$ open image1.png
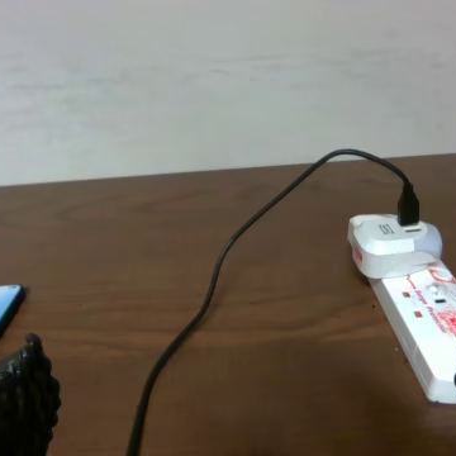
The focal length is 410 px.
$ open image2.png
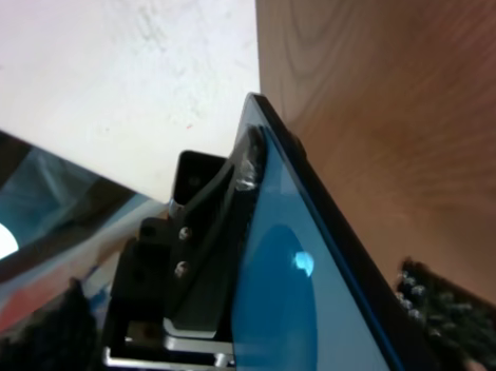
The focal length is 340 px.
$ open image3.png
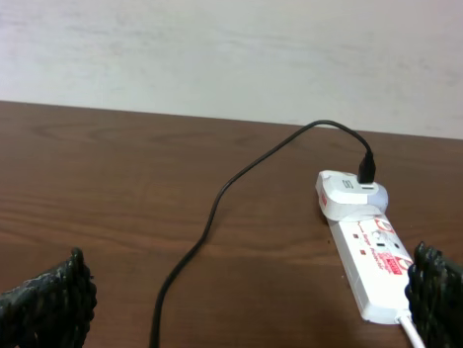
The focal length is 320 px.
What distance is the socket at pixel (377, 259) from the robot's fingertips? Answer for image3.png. 25.3 centimeters
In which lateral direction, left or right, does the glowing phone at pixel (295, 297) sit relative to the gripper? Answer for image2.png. right
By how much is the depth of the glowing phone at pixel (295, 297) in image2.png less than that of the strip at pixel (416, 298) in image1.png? 23.0 centimeters
